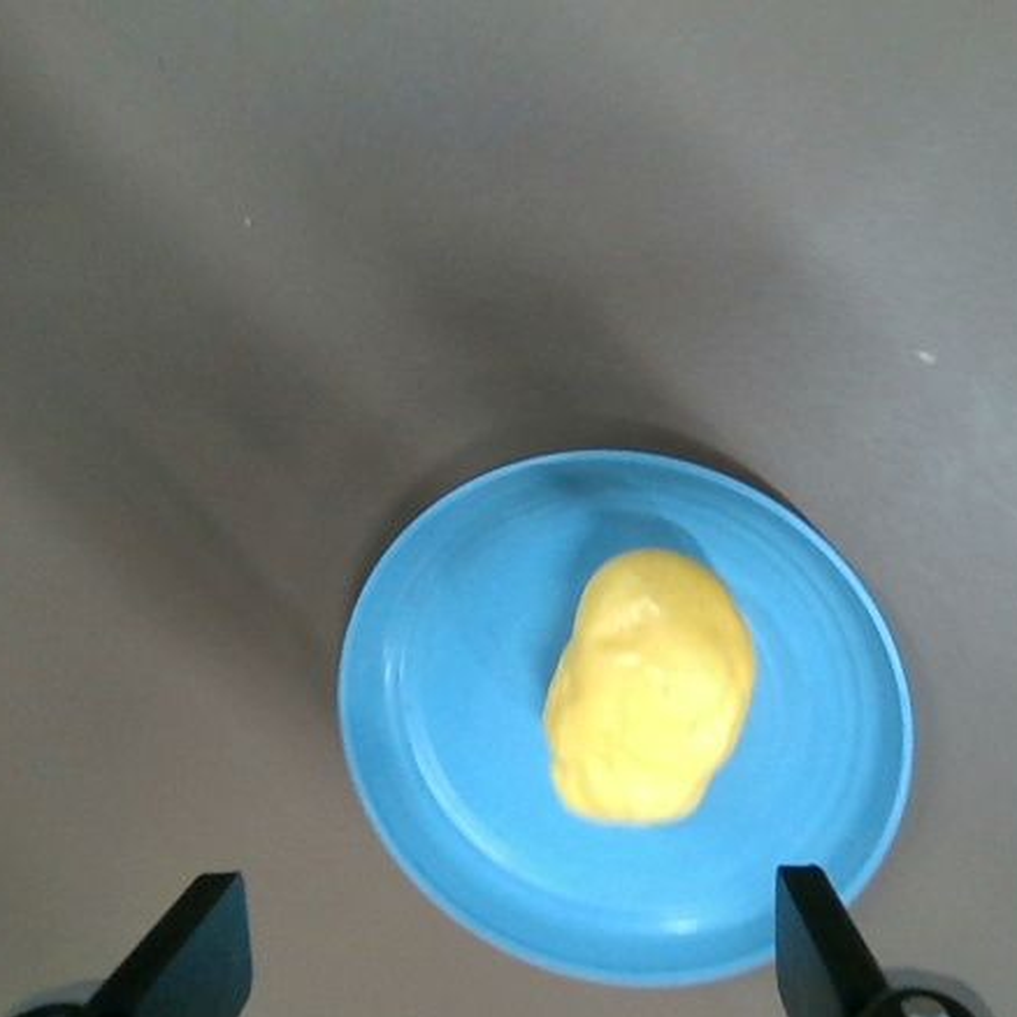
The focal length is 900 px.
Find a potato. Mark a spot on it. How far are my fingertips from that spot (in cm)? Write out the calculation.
Where the fingertips would meet: pixel (513, 888), depth ~ 16.4 cm
Potato: pixel (651, 683), depth ~ 27.0 cm
Ahead = object depth - fingertip depth = 27.0 - 16.4 = 10.6 cm
Right of the fingertips ~ 3.4 cm
Down from the fingertips ~ -2.3 cm
Distance = sqrt(ahead**2 + right**2 + down**2) = sqrt(10.6**2 + 3.4**2 + (-2.3)**2) = 11.4 cm
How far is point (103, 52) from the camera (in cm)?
30.9
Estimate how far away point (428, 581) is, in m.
0.319
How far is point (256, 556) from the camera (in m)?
0.345
